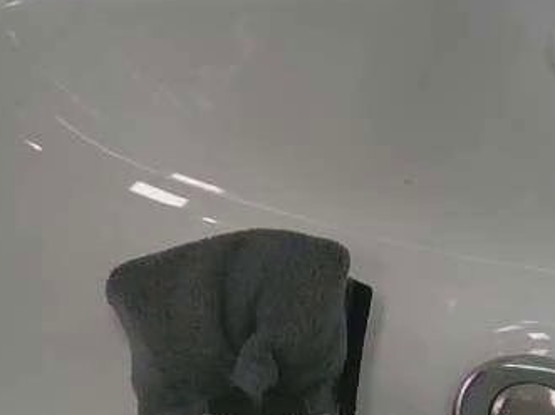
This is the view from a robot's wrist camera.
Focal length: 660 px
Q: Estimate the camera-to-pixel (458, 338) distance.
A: 258 millimeters
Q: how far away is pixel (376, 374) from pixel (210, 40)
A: 148 millimeters
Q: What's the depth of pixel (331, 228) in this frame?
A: 279 millimeters
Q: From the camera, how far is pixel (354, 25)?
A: 245 millimeters
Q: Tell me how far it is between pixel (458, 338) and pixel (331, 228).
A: 68 millimeters
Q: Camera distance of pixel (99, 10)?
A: 276 millimeters
